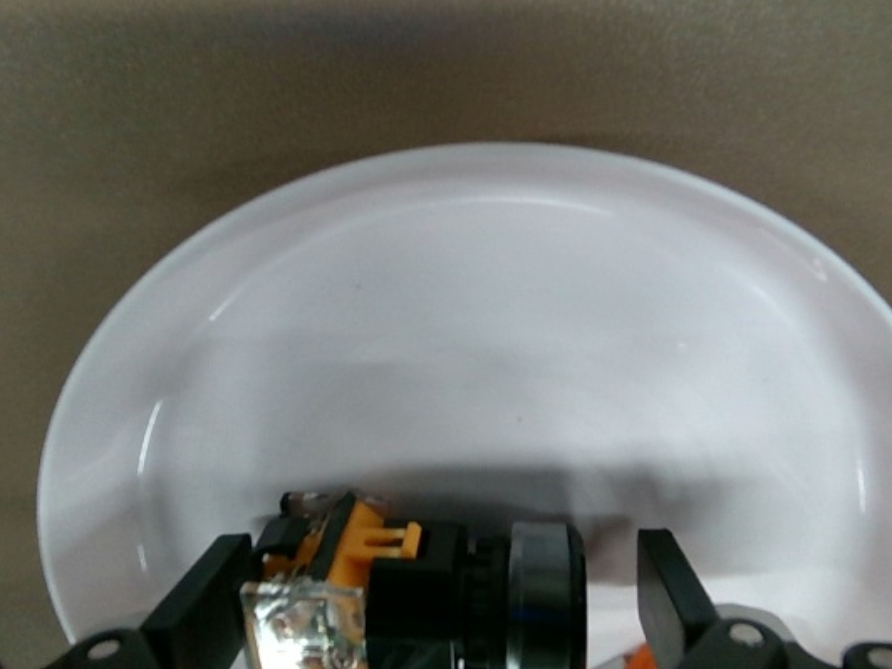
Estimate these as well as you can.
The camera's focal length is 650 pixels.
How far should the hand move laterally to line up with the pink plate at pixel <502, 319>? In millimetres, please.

right 13 millimetres

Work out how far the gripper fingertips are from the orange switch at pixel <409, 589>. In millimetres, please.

approximately 40 millimetres

